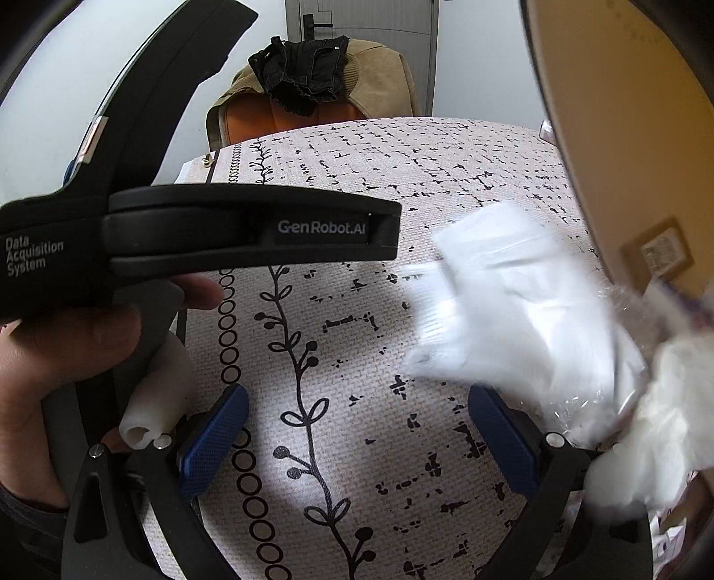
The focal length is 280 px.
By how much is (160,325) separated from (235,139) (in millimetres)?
728

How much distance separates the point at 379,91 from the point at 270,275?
57.8 centimetres

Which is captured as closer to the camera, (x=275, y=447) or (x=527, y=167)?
(x=275, y=447)

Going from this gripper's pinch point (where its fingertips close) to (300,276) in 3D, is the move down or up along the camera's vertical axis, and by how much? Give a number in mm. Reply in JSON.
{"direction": "up", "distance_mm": 54}

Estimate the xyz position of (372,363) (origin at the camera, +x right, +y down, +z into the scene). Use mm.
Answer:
(7, 27, 126)

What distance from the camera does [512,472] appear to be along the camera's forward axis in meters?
0.066

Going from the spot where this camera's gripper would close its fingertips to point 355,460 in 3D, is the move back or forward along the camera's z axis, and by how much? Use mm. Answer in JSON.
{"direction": "back", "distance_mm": 30}

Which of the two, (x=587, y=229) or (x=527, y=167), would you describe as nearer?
(x=587, y=229)

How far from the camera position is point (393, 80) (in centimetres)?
47.4

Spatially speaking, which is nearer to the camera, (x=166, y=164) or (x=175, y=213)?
(x=175, y=213)

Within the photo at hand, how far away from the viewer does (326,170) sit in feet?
0.804

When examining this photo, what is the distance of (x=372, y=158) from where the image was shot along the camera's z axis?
25.7cm

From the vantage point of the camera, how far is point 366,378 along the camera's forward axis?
121 mm

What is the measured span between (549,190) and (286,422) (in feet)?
1.105

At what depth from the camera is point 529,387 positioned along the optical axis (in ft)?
0.351

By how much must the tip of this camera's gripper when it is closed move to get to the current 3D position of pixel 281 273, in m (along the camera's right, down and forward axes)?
(-0.047, -0.056, 0.033)

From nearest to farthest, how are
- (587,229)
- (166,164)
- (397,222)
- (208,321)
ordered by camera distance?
(397,222) → (208,321) → (587,229) → (166,164)

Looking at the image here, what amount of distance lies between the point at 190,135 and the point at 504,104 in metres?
1.681

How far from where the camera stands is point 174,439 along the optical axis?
6.5cm

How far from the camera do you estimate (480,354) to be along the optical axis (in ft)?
0.398

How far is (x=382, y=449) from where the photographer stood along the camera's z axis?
10.2cm

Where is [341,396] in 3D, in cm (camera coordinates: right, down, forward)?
(-0.7, 4.0, 11.7)

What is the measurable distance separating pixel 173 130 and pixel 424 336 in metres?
0.133

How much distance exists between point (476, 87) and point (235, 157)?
1423 millimetres

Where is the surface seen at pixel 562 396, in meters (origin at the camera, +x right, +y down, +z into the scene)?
(0.101, 0.044, 0.101)

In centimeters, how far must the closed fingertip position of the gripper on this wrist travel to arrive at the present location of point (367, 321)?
3.1

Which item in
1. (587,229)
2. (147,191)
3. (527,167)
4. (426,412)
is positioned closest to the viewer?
(147,191)
